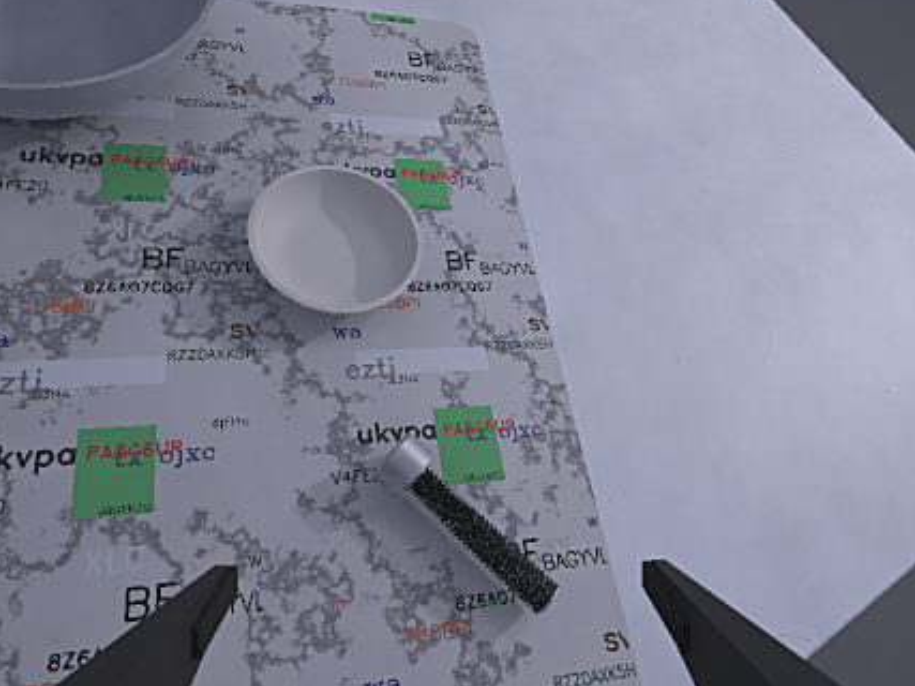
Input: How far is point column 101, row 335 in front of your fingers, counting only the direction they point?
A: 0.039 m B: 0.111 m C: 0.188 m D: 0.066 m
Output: C
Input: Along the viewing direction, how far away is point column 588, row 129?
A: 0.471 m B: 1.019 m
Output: A
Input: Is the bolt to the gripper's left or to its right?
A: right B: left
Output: A
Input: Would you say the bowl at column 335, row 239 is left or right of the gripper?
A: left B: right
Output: A
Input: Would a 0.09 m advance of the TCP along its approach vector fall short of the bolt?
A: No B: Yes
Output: B
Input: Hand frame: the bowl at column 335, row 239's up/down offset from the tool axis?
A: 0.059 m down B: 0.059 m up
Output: B
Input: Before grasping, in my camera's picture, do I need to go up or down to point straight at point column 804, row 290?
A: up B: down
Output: A
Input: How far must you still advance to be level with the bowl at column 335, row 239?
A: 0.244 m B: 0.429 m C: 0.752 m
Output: A
